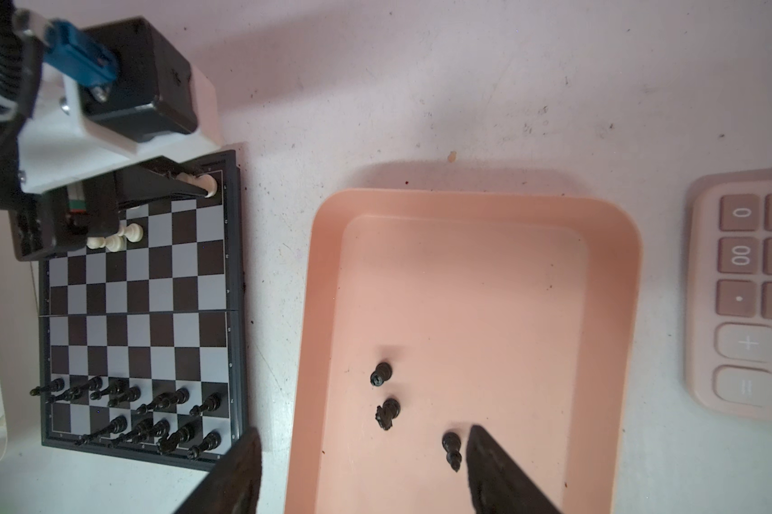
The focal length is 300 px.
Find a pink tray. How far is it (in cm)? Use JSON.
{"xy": [486, 289], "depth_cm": 21.1}
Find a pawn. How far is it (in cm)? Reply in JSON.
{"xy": [57, 383], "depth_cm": 30.5}
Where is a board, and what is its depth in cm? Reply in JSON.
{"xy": [142, 309], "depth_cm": 27.7}
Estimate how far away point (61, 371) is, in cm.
30.8
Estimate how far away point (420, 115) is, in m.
0.229
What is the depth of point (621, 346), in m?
0.159
